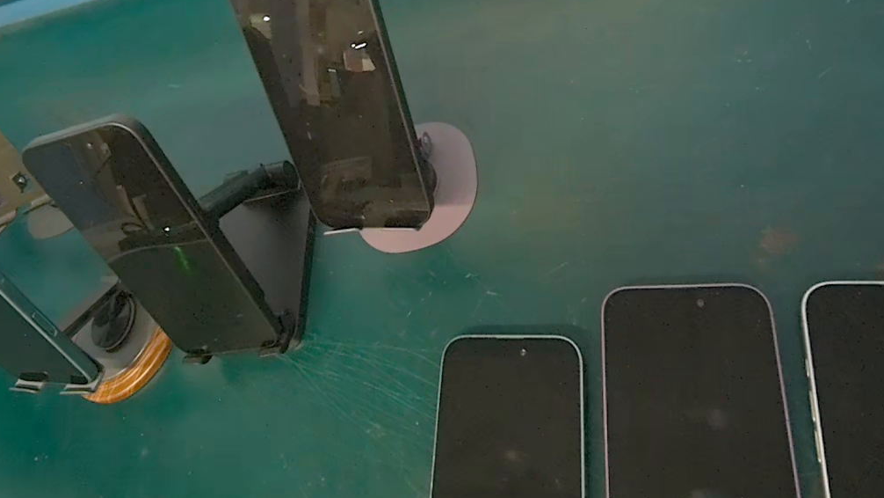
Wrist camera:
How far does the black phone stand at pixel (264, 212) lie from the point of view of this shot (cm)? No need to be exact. Estimated at 40 cm.
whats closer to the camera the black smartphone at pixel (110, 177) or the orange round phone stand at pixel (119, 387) That's the black smartphone.
